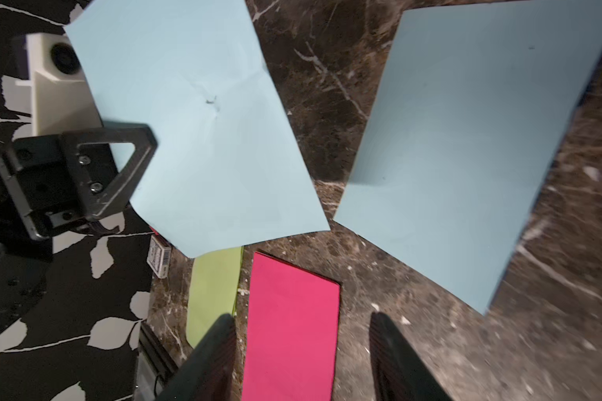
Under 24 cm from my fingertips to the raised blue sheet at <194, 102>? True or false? true
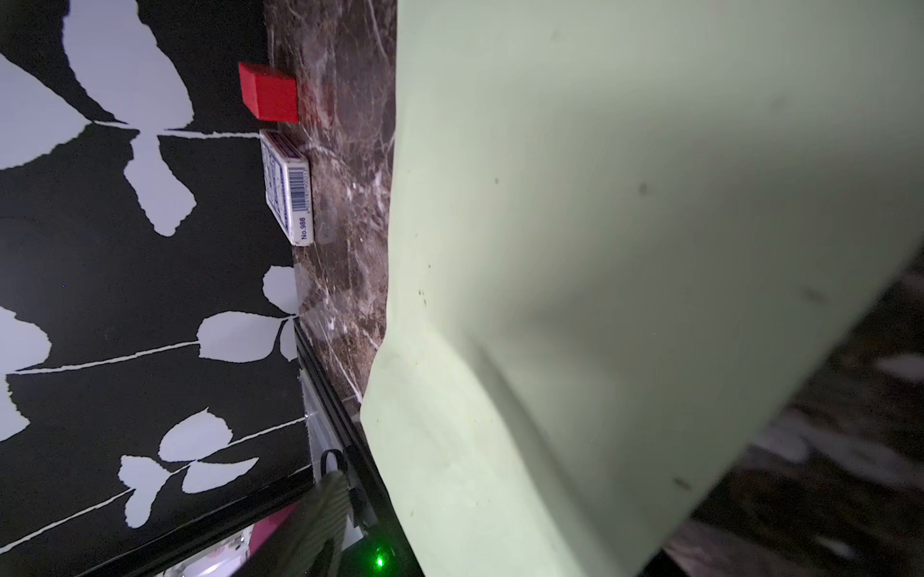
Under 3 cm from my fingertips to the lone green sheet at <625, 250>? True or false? false
